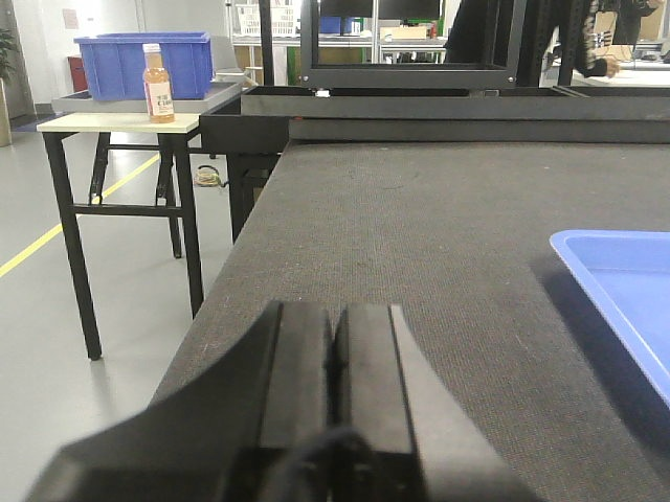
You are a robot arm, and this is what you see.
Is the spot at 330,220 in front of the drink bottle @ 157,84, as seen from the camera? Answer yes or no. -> Yes
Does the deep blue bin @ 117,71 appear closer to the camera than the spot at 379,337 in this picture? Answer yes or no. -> No
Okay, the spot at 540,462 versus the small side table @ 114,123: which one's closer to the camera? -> The spot at 540,462
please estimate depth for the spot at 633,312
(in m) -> Approx. 0.417m
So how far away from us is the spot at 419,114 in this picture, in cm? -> Approx. 94.3cm
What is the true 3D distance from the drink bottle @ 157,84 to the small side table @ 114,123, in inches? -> Approx. 6.3in
